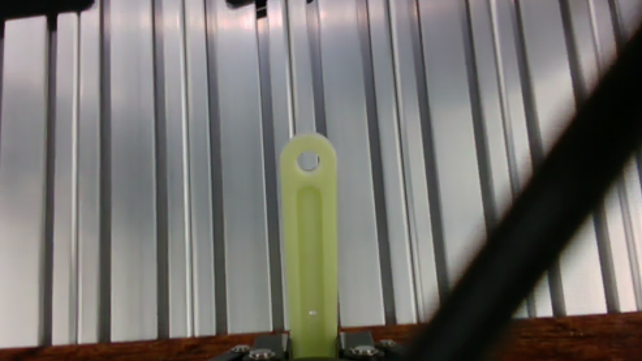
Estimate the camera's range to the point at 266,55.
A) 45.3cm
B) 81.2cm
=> A)
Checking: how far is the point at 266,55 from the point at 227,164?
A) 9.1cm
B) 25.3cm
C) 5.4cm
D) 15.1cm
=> A)
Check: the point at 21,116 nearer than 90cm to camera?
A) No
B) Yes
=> B)
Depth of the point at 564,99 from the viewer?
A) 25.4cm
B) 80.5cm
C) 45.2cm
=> C)
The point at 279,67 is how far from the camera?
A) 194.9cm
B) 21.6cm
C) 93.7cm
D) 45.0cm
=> D)
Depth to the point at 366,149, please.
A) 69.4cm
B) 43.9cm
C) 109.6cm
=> B)
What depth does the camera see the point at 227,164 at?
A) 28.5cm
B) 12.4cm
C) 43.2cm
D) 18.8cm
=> C)
